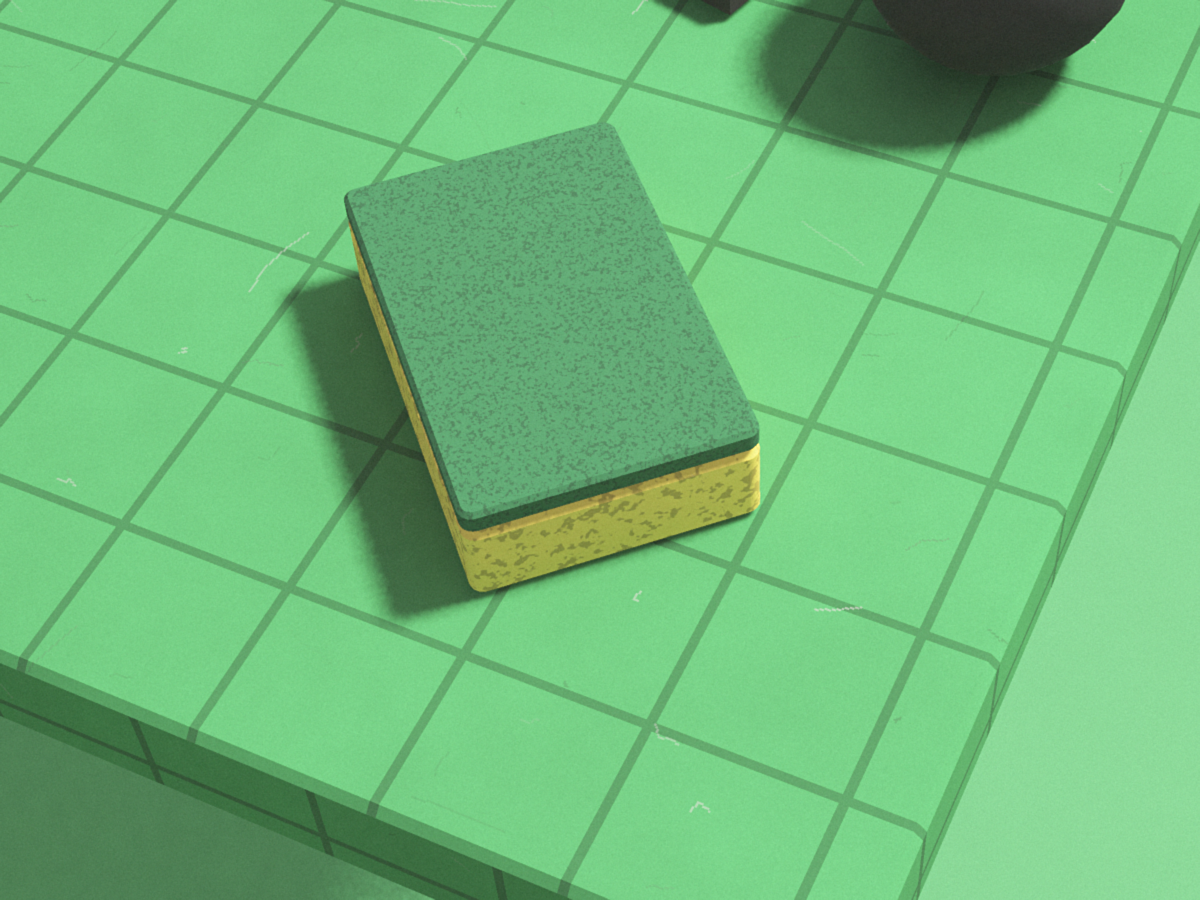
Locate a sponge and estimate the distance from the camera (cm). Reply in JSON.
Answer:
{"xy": [552, 356], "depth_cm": 45.3}

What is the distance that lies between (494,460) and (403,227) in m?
0.068

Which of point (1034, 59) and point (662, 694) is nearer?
point (662, 694)

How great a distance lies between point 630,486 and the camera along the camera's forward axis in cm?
44.0

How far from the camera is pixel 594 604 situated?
44.8cm

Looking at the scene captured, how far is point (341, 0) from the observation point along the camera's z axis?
0.568m

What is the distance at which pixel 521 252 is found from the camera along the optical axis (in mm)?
471

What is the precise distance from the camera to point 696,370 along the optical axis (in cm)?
44.8

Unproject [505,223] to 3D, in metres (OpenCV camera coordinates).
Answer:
(-0.020, -0.049, 0.477)

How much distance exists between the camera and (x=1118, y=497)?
1.584 m

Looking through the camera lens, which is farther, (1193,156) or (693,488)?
(1193,156)

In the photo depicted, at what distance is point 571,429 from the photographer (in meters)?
0.441

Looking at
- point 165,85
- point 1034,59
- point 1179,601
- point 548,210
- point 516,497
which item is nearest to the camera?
point 516,497

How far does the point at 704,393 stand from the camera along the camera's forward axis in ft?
1.458

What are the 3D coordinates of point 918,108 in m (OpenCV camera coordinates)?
(0.076, -0.082, 0.531)

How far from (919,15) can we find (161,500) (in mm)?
201

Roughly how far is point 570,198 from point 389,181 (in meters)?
0.041

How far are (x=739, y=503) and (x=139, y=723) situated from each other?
0.420 ft
